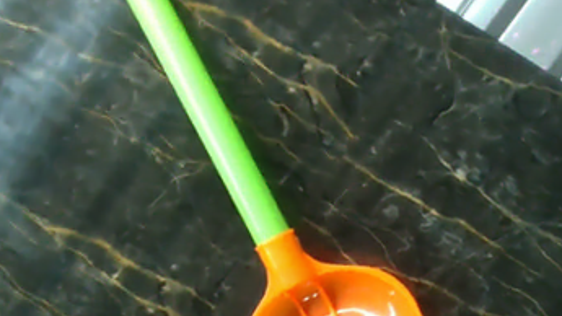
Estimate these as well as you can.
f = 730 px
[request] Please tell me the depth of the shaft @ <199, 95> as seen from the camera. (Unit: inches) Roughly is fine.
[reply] 16 inches, roughly.
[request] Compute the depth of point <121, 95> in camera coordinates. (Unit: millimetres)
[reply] Close to 421 millimetres.
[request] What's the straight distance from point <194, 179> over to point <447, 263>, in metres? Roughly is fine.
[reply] Looks like 0.15 metres.
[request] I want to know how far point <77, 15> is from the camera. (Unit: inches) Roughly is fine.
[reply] Looks like 17 inches.
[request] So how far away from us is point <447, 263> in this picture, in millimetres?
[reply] Estimated at 399 millimetres.
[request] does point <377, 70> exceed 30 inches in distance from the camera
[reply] No.
